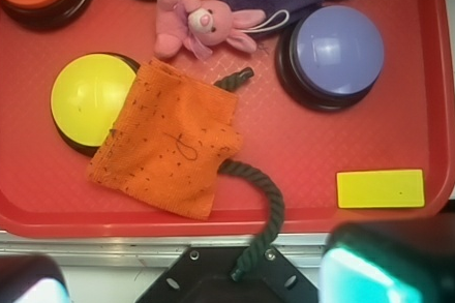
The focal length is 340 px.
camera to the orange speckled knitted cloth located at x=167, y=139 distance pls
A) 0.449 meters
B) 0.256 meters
B

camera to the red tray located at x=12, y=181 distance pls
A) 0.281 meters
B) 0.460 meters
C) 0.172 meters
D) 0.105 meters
A

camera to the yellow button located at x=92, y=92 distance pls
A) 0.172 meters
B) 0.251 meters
B

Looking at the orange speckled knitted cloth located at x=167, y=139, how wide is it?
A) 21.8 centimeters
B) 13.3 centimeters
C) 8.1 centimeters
C

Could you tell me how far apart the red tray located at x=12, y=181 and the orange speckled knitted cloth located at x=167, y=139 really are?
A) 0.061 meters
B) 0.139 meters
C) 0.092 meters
B

